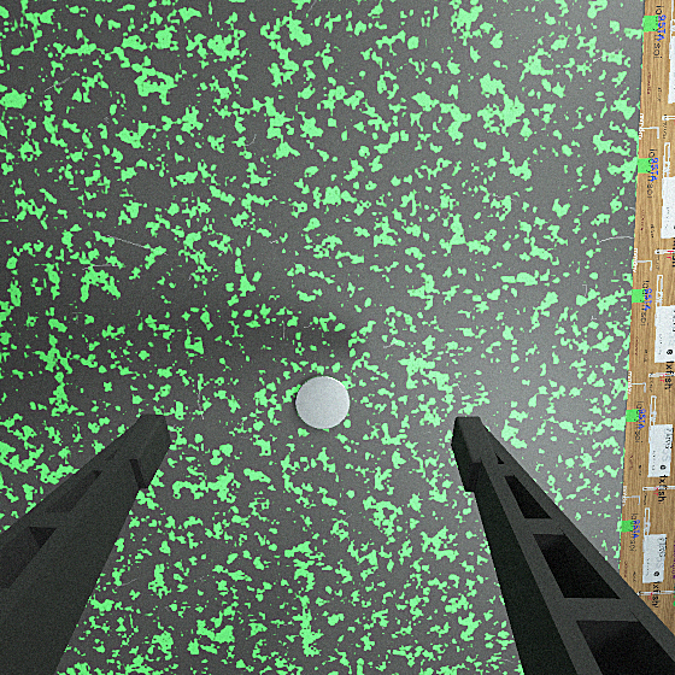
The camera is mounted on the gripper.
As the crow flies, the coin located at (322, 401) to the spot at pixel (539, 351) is 8.0 centimeters.
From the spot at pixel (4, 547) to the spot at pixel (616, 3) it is 21.6 centimeters.
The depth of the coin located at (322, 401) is 15.2 centimeters.
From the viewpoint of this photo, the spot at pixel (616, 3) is 13.7 centimeters away.
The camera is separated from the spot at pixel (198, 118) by 14.0 centimeters.
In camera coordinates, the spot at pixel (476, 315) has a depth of 15.1 centimeters.
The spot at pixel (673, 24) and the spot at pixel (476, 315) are 120.5 centimeters apart.
